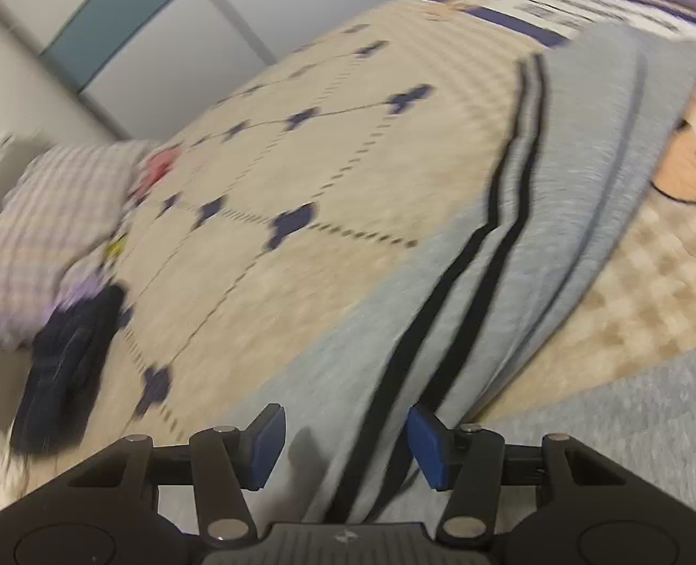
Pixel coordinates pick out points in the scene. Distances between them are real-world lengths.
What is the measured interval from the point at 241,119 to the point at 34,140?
87.2cm

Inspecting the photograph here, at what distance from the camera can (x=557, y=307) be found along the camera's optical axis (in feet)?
0.588

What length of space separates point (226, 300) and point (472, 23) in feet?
1.758

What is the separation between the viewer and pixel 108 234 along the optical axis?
2.478ft

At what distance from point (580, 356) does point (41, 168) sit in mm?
1190

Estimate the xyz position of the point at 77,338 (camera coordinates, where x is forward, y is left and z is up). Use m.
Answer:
(0.431, 0.351, -0.065)

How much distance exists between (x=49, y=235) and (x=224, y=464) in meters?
0.860

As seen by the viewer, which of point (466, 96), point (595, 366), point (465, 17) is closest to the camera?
point (595, 366)

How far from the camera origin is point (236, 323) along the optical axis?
1.073 feet

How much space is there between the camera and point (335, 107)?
543 mm

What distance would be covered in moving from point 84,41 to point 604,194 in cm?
192.6

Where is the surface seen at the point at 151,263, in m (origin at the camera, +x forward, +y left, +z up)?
(0.567, 0.302, 0.034)

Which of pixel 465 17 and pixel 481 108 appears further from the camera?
pixel 465 17

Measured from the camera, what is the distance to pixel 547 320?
0.584 feet

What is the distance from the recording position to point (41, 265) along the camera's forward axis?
2.096ft

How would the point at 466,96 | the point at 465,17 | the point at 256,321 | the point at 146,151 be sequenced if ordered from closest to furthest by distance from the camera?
the point at 256,321 < the point at 466,96 < the point at 465,17 < the point at 146,151

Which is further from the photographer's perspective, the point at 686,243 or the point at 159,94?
the point at 159,94

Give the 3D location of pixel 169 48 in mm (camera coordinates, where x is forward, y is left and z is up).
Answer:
(1334, 726, 985)

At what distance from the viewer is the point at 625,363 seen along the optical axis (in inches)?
5.94

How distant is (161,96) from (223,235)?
143.7 centimetres

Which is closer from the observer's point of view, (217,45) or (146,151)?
(146,151)

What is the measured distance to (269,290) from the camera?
13.05 inches

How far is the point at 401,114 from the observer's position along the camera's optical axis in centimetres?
41.9
